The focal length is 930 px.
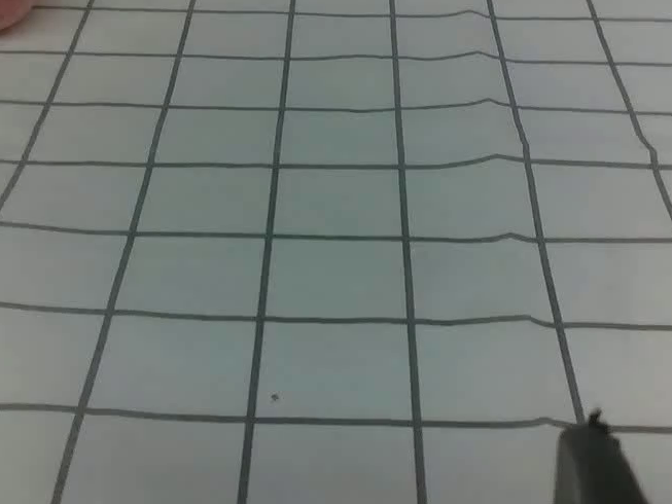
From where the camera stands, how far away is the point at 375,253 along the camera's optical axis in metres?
0.318

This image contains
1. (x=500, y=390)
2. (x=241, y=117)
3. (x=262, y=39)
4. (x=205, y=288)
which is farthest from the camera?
(x=262, y=39)

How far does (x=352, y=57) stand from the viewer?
41.6 centimetres

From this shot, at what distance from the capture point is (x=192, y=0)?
0.455 meters

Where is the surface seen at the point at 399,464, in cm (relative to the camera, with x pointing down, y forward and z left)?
(5.8, 25.4, -1.7)

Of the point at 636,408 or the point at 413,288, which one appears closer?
the point at 636,408

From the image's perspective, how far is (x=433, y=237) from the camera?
324mm

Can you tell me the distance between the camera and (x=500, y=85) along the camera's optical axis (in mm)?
398

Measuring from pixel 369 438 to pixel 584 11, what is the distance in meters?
0.271

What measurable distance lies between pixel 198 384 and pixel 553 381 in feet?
0.344

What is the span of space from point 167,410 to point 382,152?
143 millimetres

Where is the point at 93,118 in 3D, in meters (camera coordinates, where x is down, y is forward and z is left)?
(-0.054, 0.378, 0.098)

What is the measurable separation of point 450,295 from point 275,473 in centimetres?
8.7

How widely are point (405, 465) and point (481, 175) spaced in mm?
135

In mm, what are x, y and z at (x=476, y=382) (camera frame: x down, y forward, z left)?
(39, 276, -42)

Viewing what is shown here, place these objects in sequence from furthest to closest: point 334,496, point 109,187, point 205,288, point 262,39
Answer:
point 262,39, point 109,187, point 205,288, point 334,496

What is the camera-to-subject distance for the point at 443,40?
42.7 cm

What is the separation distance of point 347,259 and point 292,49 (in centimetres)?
14.3

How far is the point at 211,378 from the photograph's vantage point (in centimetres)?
27.7

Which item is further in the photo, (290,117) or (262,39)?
(262,39)

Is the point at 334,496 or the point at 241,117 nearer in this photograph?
the point at 334,496

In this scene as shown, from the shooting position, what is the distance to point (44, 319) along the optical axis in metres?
0.294

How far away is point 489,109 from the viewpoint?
1.259 feet
